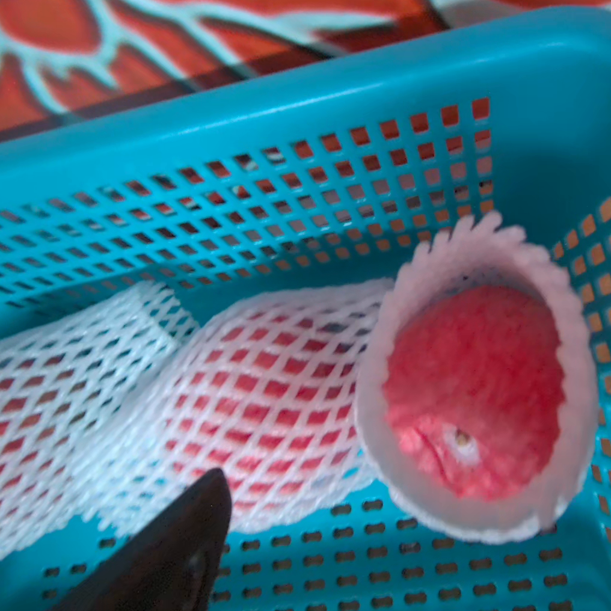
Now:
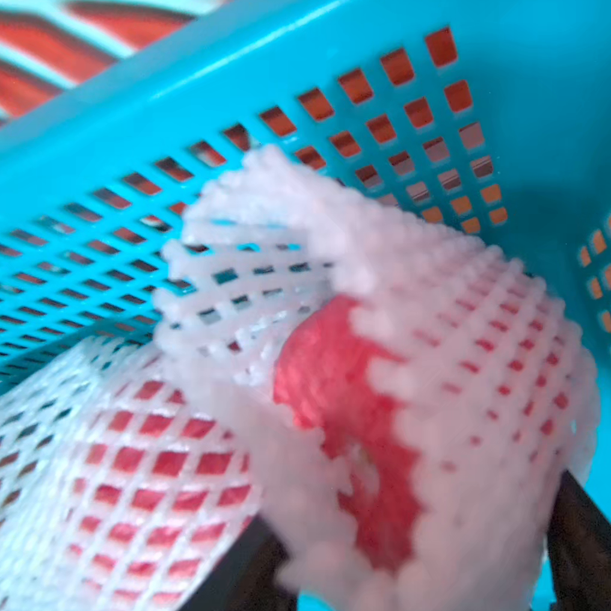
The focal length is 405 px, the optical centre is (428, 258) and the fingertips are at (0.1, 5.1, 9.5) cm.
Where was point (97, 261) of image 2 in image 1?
[179, 214]
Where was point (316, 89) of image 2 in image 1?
[393, 120]
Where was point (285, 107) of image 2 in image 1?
[369, 128]
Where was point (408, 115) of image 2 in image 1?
[447, 145]
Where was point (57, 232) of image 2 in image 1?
[162, 187]
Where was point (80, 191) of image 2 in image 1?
[199, 161]
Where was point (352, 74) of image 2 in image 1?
[419, 115]
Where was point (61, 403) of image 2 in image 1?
[113, 332]
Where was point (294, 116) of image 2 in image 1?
[372, 134]
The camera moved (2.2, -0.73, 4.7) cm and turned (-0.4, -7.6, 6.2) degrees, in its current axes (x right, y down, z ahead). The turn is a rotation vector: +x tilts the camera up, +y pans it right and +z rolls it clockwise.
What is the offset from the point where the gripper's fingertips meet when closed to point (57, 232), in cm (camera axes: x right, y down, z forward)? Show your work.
Match in image 1: (162, 187)
Lens distortion: small
With the camera's turn undone = (162, 187) rotated by (0.4, 7.6, -6.2) degrees = (227, 214)
Parallax in x = 227 - 57 = 170 px
Pixels from centre = 227 - 428 = -201 px
Depth = (focal length * move right - pixels from centre * move ahead) / parallax = (405 * 2.2 - (-201) * 4.7) / 170 = (891 - (-944.7)) / 170 = 1835.7 / 170 = 10.8 cm
Right of the camera = (x - centre x) * depth / focal length = (57 - 428) * 10.8 / 405 = -9.9 cm
Down from the camera = (y - centre y) * depth / focal length = (232 - 258) * 10.8 / 405 = -0.7 cm
From the fingertips = (right, down, depth) - fingertips = (-9.9, -0.7, 10.8) - (0.1, 5.1, 9.5) = (-10.0, -5.8, 1.3) cm
Is that point where the fingertips would close? no
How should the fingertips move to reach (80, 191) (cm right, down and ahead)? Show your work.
Match in image 1: (199, 161)
Lens distortion: small
With the camera's turn undone = (199, 161) rotated by (0.4, 7.6, -6.2) degrees = (256, 185)
Parallax in x = 256 - 80 = 176 px
Pixels from centre = 256 - 428 = -172 px
Depth = (focal length * move right - pixels from centre * move ahead) / parallax = (405 * 2.2 - (-172) * 4.7) / 176 = (891 - (-808.4)) / 176 = 1699.4 / 176 = 9.7 cm
Right of the camera = (x - centre x) * depth / focal length = (80 - 428) * 9.7 / 405 = -8.3 cm
Down from the camera = (y - centre y) * depth / focal length = (191 - 258) * 9.7 / 405 = -1.6 cm
From the fingertips = (right, down, depth) - fingertips = (-8.3, -1.6, 9.7) - (0.1, 5.1, 9.5) = (-8.4, -6.7, 0.2) cm
Is that point where the fingertips would close? no
